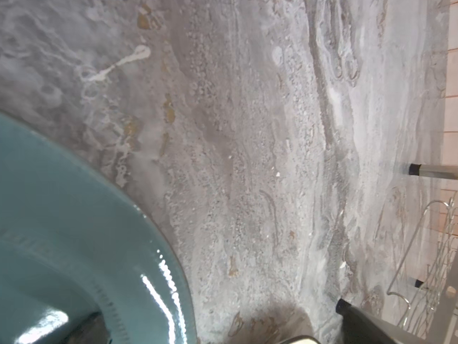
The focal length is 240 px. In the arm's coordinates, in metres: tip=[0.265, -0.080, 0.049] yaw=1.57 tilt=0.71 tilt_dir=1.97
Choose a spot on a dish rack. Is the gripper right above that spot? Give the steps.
Dish rack: pixel (422, 340)
Going straight down, the gripper lands at: (188, 293)
Gap right in the picture: about 0.207 m
Gap up in the picture: about -0.104 m
Picture right, in the arm's axes = (cos(yaw), sin(yaw)) = (cos(1.57), sin(1.57)) = (0.001, 1.000)
Picture up, in the arm's axes = (-sin(yaw), cos(yaw)) = (-1.000, 0.001)
Move = gap right * picture right + gap up * picture up = 0.207 * (0.001, 1.000) + (-0.104) * (-1.000, 0.001) = (0.104, 0.207) m
New position = tip + move = (0.265, -0.080) + (0.104, 0.207) = (0.369, 0.127) m
Distance to move = sqrt(0.104^2 + 0.207^2) = 0.232 m
Lined up (within 0.02 m)? 0.232 >= 0.02, so no
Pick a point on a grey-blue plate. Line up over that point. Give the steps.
Grey-blue plate: pixel (22, 245)
Going straight down, the gripper lands at: (188, 293)
Gap right in the picture: about -0.056 m
Gap up in the picture: about 0.035 m
Picture right, in the arm's axes = (cos(yaw), sin(yaw)) = (cos(1.57), sin(1.57)) = (0.001, 1.000)
Picture up, in the arm's axes = (-sin(yaw), cos(yaw)) = (-1.000, 0.001)
Move = gap right * picture right + gap up * picture up = -0.056 * (0.001, 1.000) + 0.035 * (-1.000, 0.001) = (-0.035, -0.056) m
New position = tip + move = (0.265, -0.080) + (-0.035, -0.056) = (0.230, -0.136) m
Distance to move = sqrt((-0.035)^2 + (-0.056)^2) = 0.066 m
Already lined up (within 0.02 m)? 0.066 >= 0.02, so no
